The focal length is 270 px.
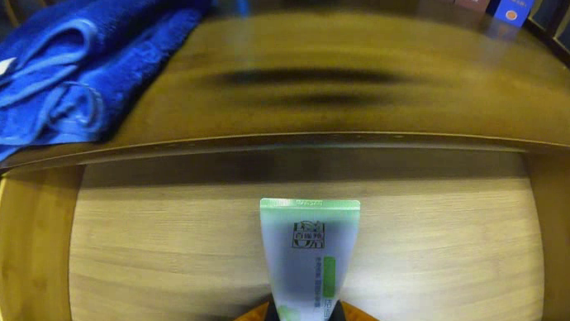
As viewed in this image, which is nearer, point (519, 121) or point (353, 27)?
point (519, 121)

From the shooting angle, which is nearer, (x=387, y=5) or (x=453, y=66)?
(x=453, y=66)

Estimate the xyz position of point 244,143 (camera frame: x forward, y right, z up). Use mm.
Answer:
(103, -15, 8)

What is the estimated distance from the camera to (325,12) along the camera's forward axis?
0.15 meters

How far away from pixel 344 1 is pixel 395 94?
12.0cm

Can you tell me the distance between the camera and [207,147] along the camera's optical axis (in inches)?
4.12

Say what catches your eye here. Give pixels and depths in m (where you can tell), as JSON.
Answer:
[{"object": "open drawer", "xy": [186, 262]}, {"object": "worktop", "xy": [350, 97], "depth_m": 0.109}]

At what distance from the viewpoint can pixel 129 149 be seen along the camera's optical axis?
0.11 m

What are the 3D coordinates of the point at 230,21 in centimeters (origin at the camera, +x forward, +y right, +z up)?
(15.7, -3.8, 10.9)

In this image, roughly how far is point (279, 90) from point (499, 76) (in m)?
0.13

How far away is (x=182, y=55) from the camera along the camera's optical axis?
0.14 meters

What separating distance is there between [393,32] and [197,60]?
0.11 m

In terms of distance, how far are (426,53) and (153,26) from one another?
154 mm

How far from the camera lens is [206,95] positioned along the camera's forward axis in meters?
0.12

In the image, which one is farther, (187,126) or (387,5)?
(387,5)

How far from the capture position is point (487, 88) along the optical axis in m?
0.11

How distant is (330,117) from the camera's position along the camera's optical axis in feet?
0.34

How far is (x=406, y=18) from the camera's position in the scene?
0.15m
